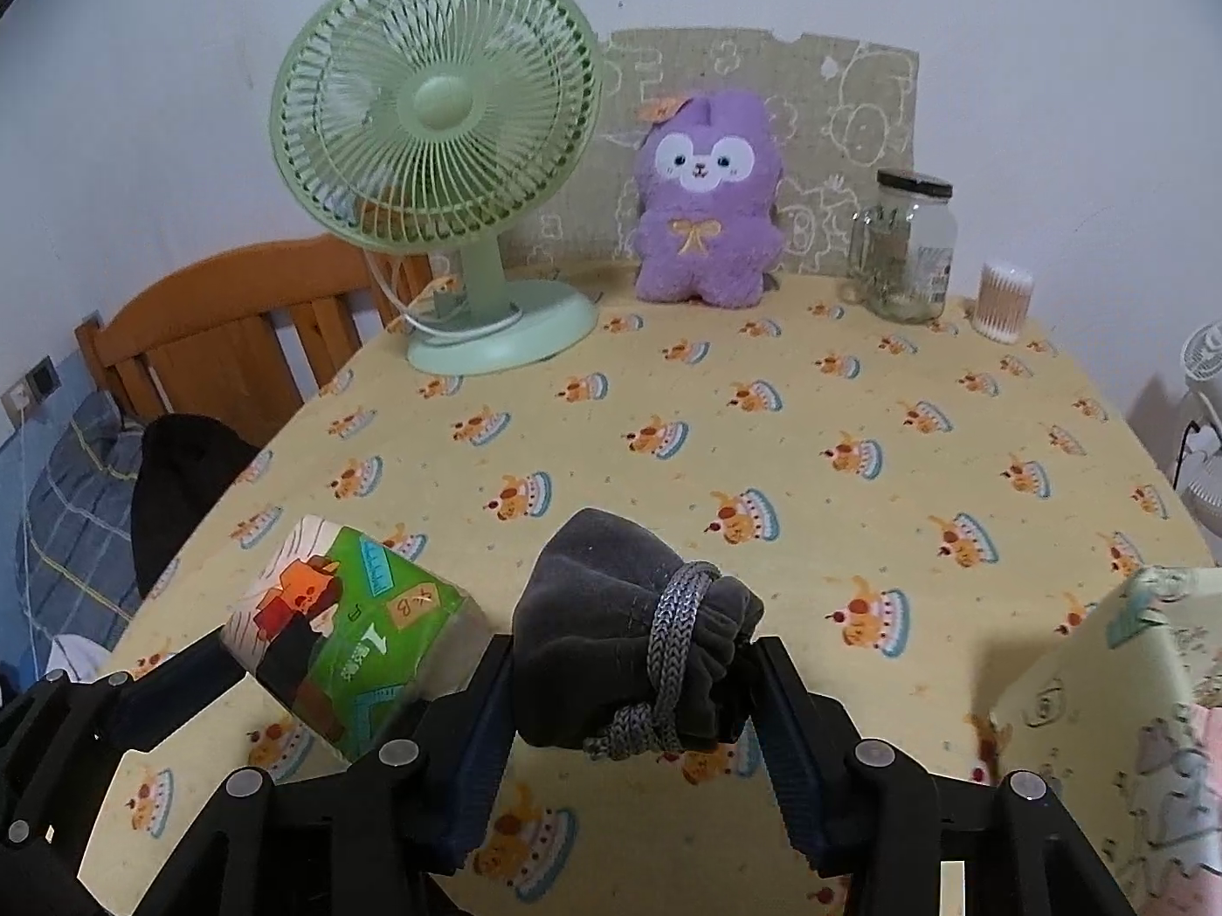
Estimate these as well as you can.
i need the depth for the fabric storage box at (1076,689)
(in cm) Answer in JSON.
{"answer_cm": 10.9}
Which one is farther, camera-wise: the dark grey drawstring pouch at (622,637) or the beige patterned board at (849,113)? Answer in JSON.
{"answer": "beige patterned board"}
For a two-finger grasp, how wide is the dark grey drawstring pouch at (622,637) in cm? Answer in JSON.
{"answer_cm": 5.1}
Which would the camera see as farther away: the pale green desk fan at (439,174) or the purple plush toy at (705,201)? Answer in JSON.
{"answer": "purple plush toy"}
